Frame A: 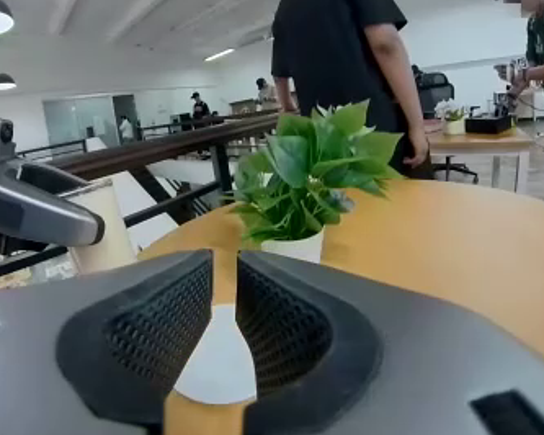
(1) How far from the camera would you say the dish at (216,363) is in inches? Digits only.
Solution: 11.4
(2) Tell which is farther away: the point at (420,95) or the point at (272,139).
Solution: point at (420,95)
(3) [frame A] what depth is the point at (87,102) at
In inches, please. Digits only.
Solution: 180.5
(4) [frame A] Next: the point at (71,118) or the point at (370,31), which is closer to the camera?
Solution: point at (370,31)
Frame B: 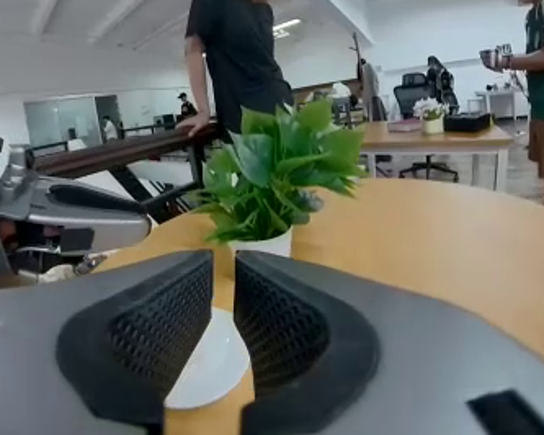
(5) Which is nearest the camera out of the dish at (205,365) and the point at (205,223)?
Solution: dish at (205,365)
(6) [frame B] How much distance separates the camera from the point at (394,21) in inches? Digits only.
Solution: 171.7
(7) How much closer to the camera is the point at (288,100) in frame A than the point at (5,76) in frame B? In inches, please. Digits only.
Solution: 66.5
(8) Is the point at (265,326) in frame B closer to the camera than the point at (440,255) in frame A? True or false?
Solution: True
